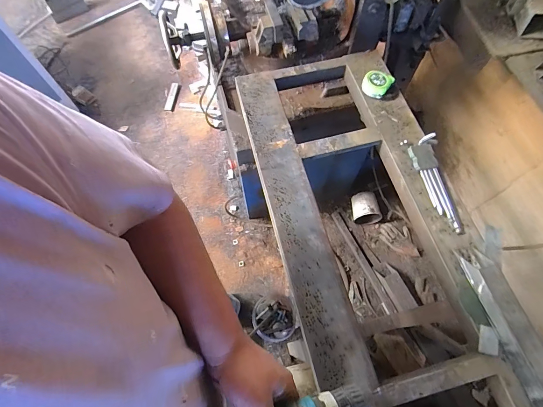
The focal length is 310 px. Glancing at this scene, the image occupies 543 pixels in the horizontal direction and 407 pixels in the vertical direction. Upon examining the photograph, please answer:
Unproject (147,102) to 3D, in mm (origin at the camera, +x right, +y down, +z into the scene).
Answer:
(-712, -576, 1784)

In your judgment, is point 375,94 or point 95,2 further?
point 95,2

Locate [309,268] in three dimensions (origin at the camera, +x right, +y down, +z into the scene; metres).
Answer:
(0.073, 0.123, 0.594)

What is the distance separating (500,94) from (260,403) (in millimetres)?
1158

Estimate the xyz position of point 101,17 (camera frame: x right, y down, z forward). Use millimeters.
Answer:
(-1078, -1180, 1970)

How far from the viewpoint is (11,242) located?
16.8 centimetres

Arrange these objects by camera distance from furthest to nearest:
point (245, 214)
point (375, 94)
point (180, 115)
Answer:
point (180, 115)
point (245, 214)
point (375, 94)

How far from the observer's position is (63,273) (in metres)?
0.19

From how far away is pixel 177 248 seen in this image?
37.6 cm

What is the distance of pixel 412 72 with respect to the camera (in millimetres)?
1119

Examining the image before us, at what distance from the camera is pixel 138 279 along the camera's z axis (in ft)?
0.88

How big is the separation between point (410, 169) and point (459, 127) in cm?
74.2

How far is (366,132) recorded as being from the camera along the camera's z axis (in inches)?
28.40

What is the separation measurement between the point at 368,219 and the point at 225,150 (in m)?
0.80

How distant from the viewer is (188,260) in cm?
38.0

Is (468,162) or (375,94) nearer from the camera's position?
(375,94)

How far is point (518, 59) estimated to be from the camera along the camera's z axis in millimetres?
833

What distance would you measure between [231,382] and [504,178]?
118.6 centimetres

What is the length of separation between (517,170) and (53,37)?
2.55 meters

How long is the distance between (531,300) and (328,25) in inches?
44.63

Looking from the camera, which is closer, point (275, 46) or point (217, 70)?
point (275, 46)

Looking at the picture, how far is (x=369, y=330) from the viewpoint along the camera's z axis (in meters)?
1.01

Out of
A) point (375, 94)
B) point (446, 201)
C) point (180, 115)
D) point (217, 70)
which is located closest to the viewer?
point (446, 201)
